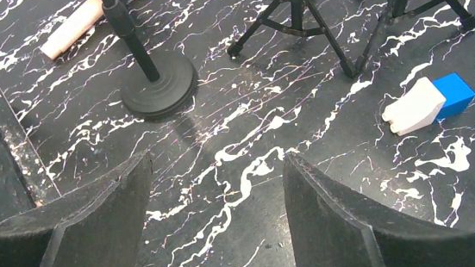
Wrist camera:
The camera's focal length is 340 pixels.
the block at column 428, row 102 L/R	right
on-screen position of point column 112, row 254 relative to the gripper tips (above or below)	below
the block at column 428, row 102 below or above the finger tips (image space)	above
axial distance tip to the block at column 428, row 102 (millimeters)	147
